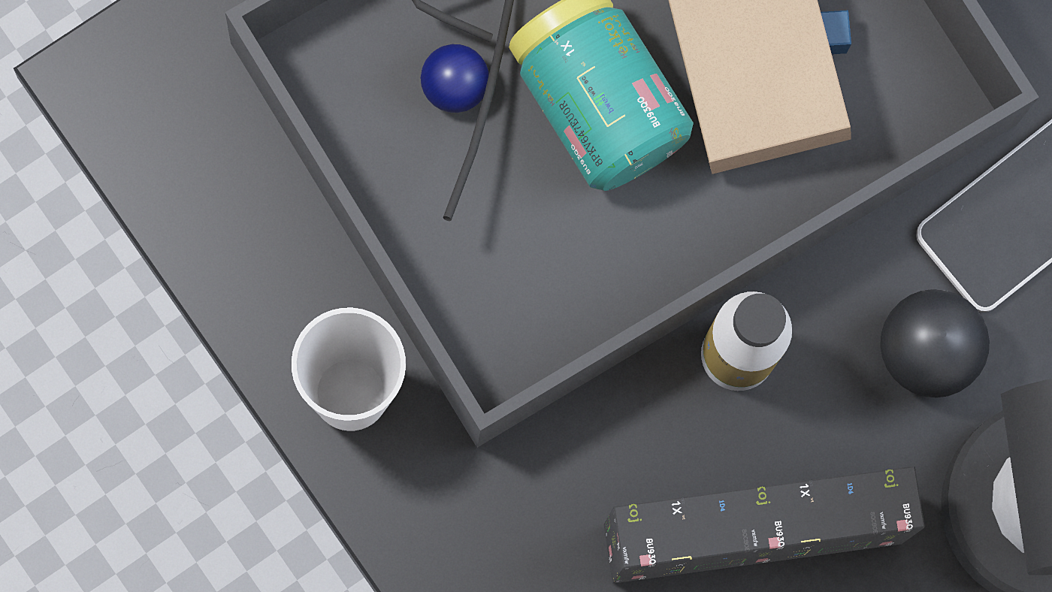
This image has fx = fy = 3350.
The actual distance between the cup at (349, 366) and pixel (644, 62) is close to 0.26 m.
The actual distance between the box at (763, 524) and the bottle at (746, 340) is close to 0.11 m.
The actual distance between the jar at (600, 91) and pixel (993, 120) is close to 0.24 m.
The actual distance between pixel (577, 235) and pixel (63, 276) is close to 0.82 m.
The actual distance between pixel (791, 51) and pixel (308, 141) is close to 0.30 m.
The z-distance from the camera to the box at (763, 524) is 1.98 m.
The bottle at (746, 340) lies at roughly 1.96 m from the camera.
